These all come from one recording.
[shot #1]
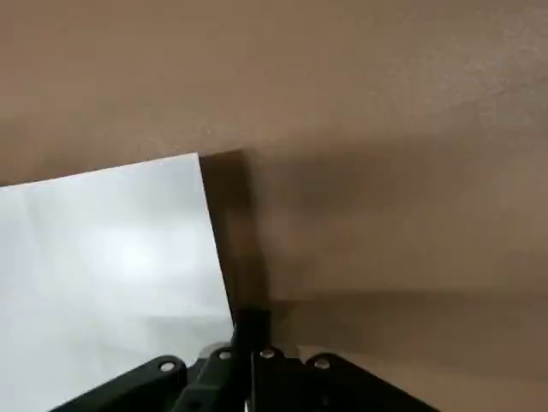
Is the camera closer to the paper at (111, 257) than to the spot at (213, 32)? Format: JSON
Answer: {"value": false}
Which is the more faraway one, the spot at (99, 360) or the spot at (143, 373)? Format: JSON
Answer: {"value": "spot at (99, 360)"}
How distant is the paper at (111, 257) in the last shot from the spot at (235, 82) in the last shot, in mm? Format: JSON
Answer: {"value_mm": 107}
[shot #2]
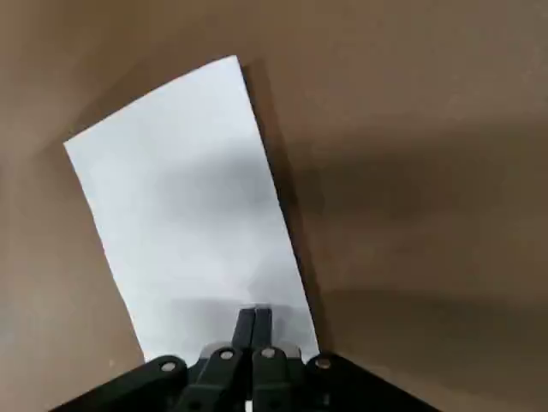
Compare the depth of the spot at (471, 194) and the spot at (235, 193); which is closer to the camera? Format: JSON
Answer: {"value": "spot at (471, 194)"}
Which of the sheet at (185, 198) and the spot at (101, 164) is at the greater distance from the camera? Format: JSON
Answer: {"value": "spot at (101, 164)"}
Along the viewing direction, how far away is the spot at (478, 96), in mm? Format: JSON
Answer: {"value_mm": 100}
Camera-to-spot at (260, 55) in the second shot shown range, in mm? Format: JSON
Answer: {"value_mm": 135}
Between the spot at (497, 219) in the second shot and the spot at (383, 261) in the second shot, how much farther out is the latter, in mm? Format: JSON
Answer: {"value_mm": 24}
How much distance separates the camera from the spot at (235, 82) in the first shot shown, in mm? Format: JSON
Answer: {"value_mm": 141}
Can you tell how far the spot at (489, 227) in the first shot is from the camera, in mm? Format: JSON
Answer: {"value_mm": 120}
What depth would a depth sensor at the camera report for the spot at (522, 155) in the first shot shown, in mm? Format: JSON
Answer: {"value_mm": 112}
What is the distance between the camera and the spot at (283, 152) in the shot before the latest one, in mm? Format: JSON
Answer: {"value_mm": 140}
